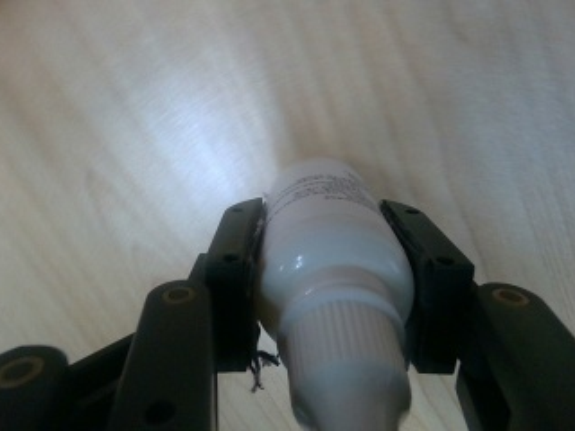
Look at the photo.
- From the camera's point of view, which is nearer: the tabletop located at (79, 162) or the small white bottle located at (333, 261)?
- The small white bottle.
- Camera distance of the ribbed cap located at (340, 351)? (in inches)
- 2.3 in.
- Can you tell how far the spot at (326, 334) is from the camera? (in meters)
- 0.062 m.
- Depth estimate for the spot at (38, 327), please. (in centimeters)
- 16.3 cm.
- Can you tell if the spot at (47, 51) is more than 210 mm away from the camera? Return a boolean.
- False
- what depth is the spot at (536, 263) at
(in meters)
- 0.139 m.
